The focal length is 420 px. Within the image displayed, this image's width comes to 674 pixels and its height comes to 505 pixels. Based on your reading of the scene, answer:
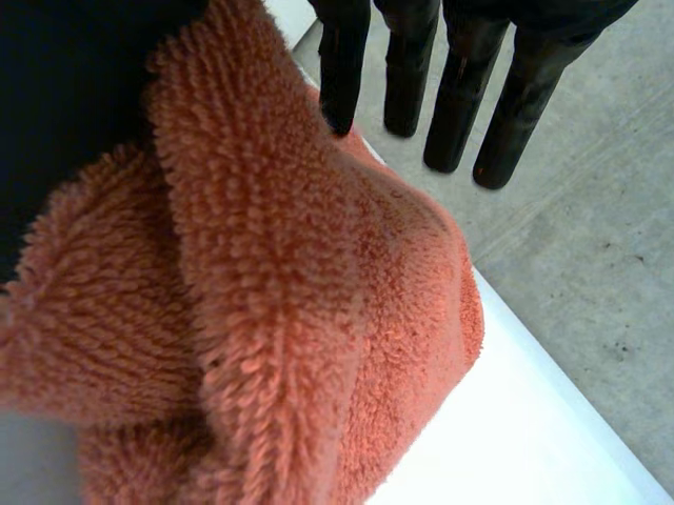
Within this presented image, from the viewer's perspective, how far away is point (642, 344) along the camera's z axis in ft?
1.699

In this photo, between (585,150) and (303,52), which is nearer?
(585,150)

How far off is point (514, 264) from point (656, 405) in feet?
0.781

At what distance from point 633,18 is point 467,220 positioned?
34.4cm

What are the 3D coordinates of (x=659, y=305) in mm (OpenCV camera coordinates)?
(407, 71, 513)

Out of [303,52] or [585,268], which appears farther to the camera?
[303,52]

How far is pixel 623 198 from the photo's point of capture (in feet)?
1.779

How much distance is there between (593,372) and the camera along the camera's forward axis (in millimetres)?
542

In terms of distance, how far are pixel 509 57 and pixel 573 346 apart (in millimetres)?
438

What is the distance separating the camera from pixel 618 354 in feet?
1.739

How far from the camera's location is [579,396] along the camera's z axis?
20.36 inches

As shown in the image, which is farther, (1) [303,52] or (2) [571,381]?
(1) [303,52]

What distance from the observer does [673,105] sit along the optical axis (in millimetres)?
524

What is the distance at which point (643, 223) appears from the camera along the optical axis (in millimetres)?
529

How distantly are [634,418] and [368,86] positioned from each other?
0.652m

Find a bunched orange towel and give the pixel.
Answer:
(317, 315)

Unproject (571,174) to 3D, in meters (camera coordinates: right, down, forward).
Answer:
(0.334, -0.105, 0.578)

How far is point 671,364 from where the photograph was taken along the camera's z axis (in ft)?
1.644
